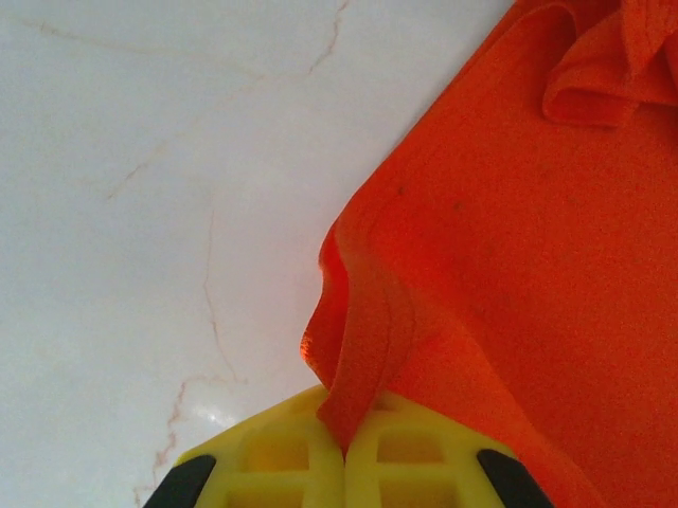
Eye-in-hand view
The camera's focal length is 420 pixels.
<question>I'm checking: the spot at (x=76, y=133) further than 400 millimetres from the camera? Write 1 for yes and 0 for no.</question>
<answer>0</answer>
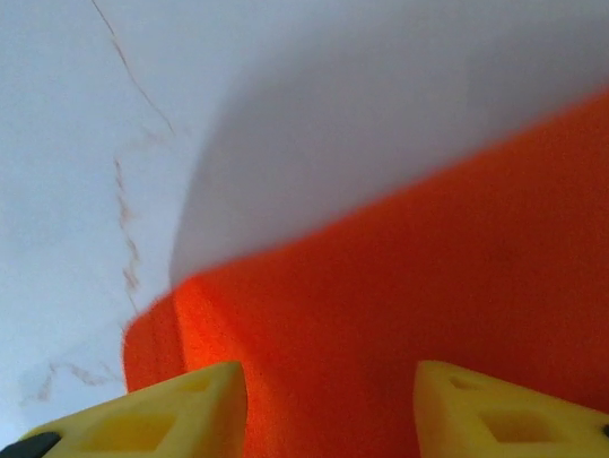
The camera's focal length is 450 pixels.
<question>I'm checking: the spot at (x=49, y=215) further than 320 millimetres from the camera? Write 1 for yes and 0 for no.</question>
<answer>0</answer>
